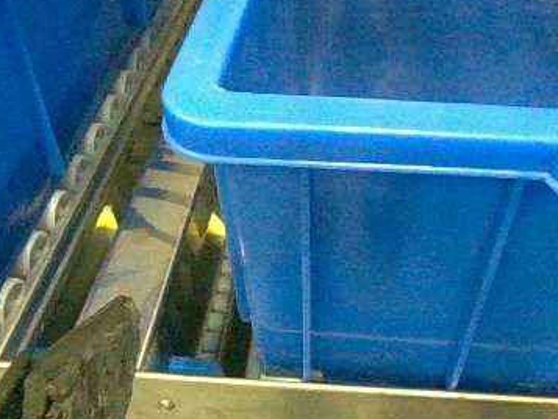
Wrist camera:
**Question:** The surface at (121, 321) — depth? Give it in meters.
**Answer:** About 0.096 m.

**Question:** The surface at (416, 327) — depth? Give it in meters.
**Answer:** About 0.258 m.

**Question:** The surface at (521, 157) — depth? Give it in meters.
**Answer:** About 0.165 m.

